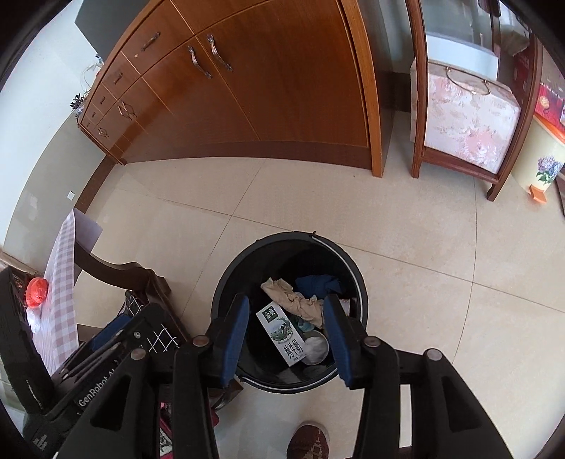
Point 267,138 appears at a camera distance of 69.0 cm.
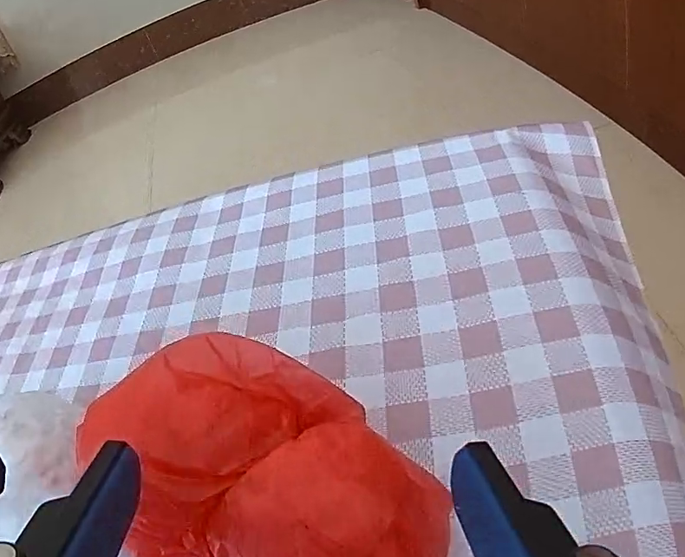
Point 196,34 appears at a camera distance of 217.7 cm.
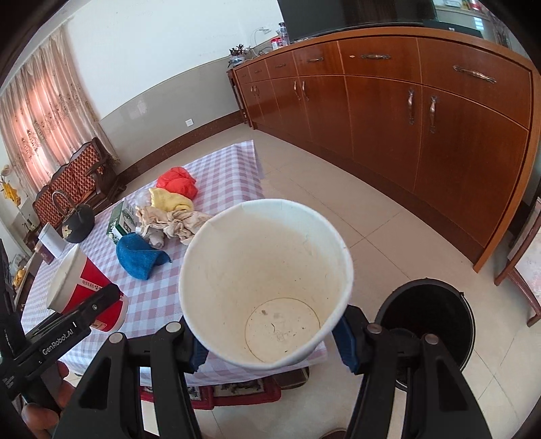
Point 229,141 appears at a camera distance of 205.1 cm.
